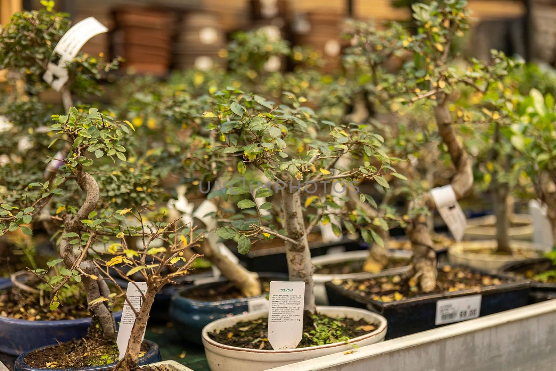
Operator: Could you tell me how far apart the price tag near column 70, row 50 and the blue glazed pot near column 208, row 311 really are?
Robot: roughly 15.6 inches
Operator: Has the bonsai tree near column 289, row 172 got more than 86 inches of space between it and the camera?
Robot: no
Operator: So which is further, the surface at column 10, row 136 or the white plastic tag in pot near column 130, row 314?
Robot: the surface at column 10, row 136
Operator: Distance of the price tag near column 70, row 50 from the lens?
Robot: roughly 42.3 inches
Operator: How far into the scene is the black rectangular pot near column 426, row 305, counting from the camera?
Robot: roughly 44.3 inches
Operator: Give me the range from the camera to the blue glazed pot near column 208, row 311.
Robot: roughly 45.1 inches
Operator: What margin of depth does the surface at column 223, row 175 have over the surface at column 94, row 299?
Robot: roughly 7.1 inches
